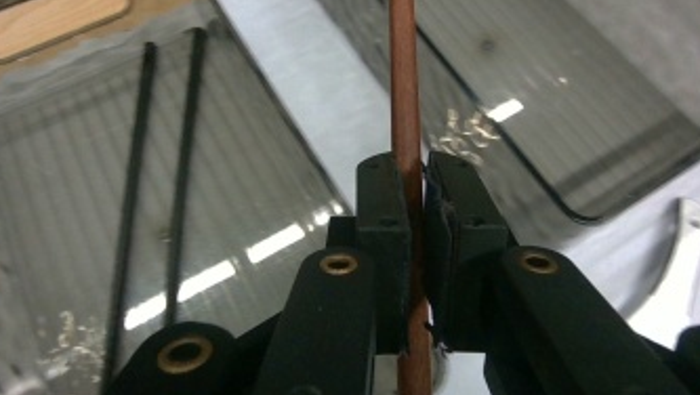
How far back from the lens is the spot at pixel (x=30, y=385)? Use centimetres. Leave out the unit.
21.1
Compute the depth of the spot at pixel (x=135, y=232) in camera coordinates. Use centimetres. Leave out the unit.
24.6
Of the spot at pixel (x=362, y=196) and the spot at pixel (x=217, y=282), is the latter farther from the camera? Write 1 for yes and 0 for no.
1
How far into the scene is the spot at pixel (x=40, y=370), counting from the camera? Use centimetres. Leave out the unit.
22.1
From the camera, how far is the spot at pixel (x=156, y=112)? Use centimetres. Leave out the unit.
27.4
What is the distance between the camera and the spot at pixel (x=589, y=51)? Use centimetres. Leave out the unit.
28.5
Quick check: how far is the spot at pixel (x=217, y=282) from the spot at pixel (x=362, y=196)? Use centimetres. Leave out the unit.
16.6
